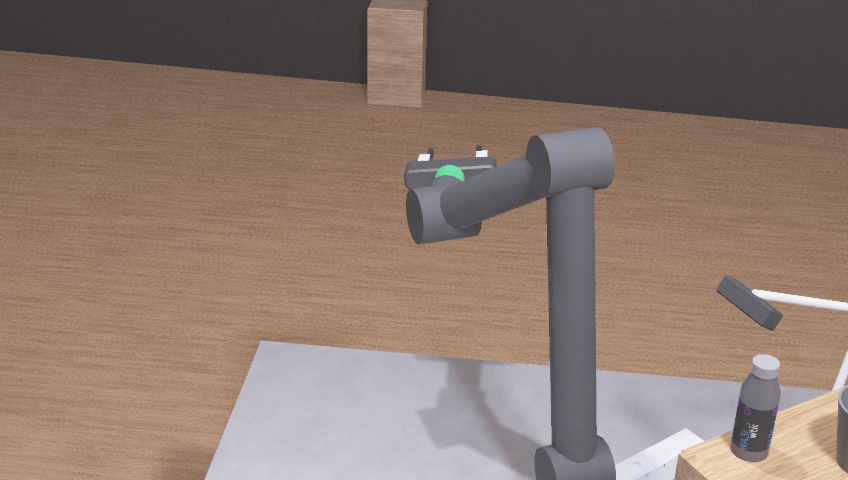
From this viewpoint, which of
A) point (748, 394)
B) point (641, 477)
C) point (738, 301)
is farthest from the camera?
point (641, 477)

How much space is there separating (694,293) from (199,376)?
1420 mm

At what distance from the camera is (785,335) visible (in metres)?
3.448

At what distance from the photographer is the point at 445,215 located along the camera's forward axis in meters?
1.765

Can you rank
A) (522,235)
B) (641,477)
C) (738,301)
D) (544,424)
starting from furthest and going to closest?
(522,235) > (544,424) > (641,477) > (738,301)

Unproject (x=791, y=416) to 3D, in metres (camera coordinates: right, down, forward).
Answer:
(0.448, 0.215, 1.539)

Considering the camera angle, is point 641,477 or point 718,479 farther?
point 641,477

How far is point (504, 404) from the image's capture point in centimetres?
204.1

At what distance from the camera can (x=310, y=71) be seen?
4.892 metres

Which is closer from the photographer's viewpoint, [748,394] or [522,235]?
[748,394]

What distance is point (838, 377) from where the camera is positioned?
1.746 meters

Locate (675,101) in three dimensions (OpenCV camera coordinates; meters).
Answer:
(0.933, -0.514, 4.685)

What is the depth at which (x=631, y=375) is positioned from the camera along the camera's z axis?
2117mm

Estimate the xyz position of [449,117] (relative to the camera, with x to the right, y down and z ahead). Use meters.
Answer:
(0.093, -0.449, 4.629)

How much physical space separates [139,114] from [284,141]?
58.1 centimetres

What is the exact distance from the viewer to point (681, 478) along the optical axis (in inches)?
58.23

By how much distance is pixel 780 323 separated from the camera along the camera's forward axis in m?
3.499

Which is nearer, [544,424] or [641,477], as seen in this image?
[641,477]

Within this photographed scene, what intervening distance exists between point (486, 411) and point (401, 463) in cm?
18.7

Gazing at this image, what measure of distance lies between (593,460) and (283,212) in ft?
7.831

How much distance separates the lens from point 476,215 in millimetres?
1734

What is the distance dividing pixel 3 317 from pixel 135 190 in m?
0.776

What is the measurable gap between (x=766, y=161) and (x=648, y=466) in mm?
2734
